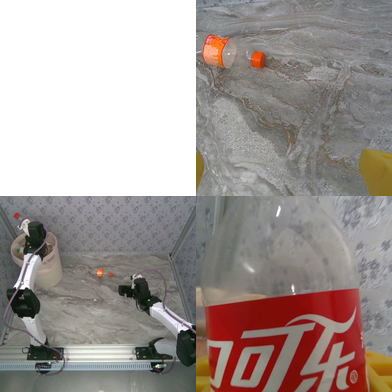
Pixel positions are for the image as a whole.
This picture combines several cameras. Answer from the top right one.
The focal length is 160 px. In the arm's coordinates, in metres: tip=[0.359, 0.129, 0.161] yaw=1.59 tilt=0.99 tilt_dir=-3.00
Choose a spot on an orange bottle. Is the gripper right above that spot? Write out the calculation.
Orange bottle: at (227, 52)
Where the gripper would land: (300, 177)
Gap right in the image ≈ -0.109 m
Gap up in the image ≈ 0.202 m
Image right, in the arm's axes = (cos(yaw), sin(yaw)) = (cos(1.59), sin(1.59)) = (-0.019, 1.000)
Image up, in the arm's axes = (-sin(yaw), cos(yaw)) = (-1.000, -0.019)
Move = gap right * image right + gap up * image up = -0.109 * (-0.019, 1.000) + 0.202 * (-1.000, -0.019) = (-0.200, -0.113) m
New position = tip + move = (0.359, 0.129) + (-0.200, -0.113) = (0.159, 0.016) m
Length of the move = sqrt((-0.200)^2 + (-0.113)^2) = 0.230 m
Lined up (within 0.02 m)? 0.230 >= 0.02, so no
